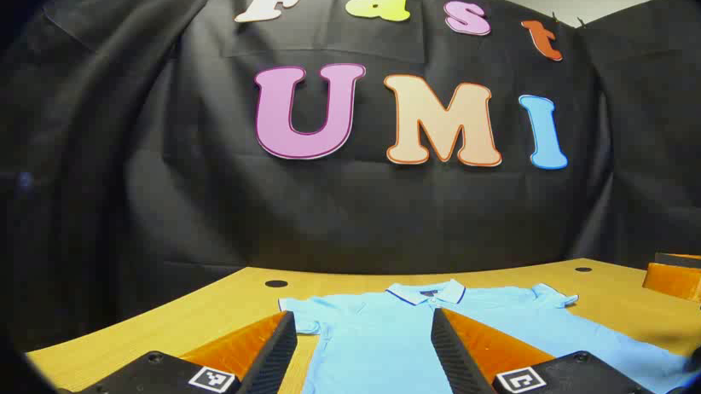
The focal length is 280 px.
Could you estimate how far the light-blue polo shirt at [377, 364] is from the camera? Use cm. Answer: Somewhere near 25.7 cm.
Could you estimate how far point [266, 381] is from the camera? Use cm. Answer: Somewhere near 8.3 cm.
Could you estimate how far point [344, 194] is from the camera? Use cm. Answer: Somewhere near 68.9 cm.
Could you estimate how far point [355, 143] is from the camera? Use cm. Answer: Somewhere near 69.1 cm.
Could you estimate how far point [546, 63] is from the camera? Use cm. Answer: Somewhere near 67.0 cm.
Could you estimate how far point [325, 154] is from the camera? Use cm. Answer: Somewhere near 69.2 cm.
